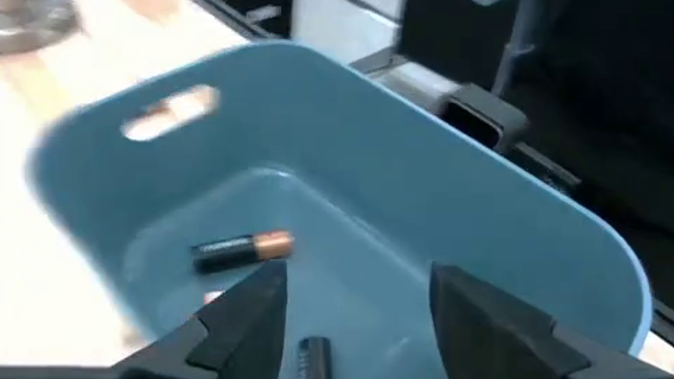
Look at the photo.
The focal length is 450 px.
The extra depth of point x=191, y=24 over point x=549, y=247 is 7.8 inches.
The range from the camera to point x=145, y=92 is 7.6 inches.
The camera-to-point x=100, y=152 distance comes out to 7.3 inches.
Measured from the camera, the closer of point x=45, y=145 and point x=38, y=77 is point x=45, y=145.
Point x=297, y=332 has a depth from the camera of 8.1 inches.
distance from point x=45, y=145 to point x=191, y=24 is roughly 10.0 inches
